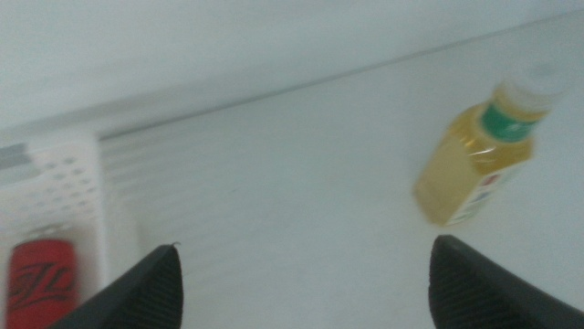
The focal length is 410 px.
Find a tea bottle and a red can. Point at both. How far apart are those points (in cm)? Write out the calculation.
Tea bottle: at (479, 160), depth ≈ 33.8 cm
Red can: at (41, 283), depth ≈ 33.9 cm
Difference across the image ≈ 37.2 cm
Depth difference = 33.9 − 33.8 = 0.1 cm
Straight-line distance = √(difference across the image² + depth difference²) = √(37.2² + 0.1²) = 37.2 cm
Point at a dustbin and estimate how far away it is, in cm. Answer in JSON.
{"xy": [63, 183], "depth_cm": 35.3}
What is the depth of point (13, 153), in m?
0.322
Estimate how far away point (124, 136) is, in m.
0.500
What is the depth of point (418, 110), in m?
0.515
